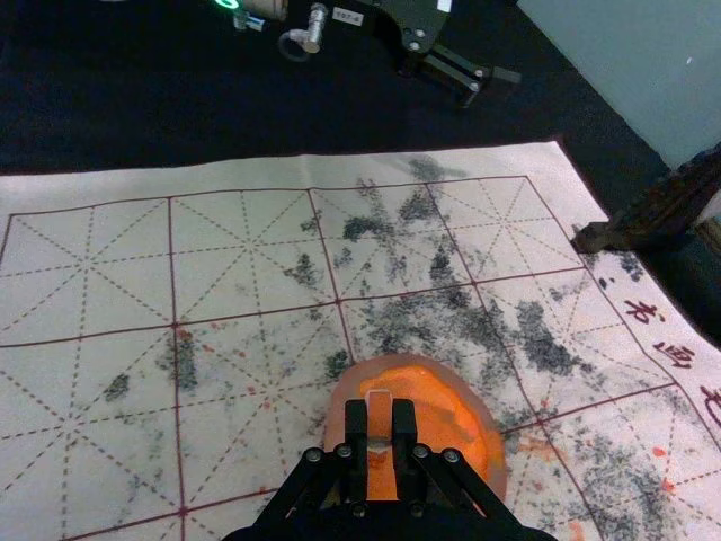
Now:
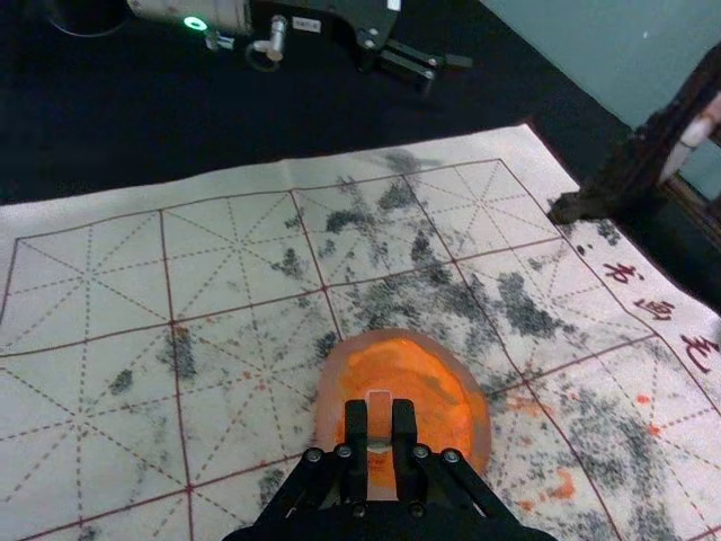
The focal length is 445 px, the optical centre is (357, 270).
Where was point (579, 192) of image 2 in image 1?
[609, 223]
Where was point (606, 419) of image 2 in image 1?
[621, 471]
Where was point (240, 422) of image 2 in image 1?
[241, 442]
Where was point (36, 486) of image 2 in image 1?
[17, 498]
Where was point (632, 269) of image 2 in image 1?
[653, 309]
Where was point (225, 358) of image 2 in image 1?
[229, 370]
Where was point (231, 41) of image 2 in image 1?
[261, 22]
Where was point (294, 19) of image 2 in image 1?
[335, 10]
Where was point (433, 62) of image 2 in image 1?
[479, 74]
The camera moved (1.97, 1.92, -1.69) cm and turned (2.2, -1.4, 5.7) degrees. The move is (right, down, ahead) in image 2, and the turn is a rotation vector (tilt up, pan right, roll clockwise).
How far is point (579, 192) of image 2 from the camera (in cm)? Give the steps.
Match in image 1: (609, 223)
Lens distortion: small
Corrected for the turn = (609, 223) rotated by (-2.2, 1.4, -5.7) degrees = (617, 214)
Disparity in x = 617 - 579 = 38 px
Pixels from centre = 617 - 357 = 260 px
Depth = (focal length * move right - pixels from centre * move ahead) / disparity = (445 * 1.97 - 260 * (-1.69)) / 38 = (876.65 - (-439.4)) / 38 = 1316.05 / 38 = 34.6 cm
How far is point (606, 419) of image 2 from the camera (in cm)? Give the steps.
Match in image 1: (621, 471)
Lens distortion: small
Corrected for the turn = (621, 471) rotated by (-2.2, 1.4, -5.7) degrees = (661, 466)
Disparity in x = 661 - 606 = 55 px
Pixels from centre = 661 - 357 = 304 px
Depth = (focal length * move right - pixels from centre * move ahead) / disparity = (445 * 1.97 - 304 * (-1.69)) / 55 = (876.65 - (-513.76)) / 55 = 1390.41 / 55 = 25.3 cm
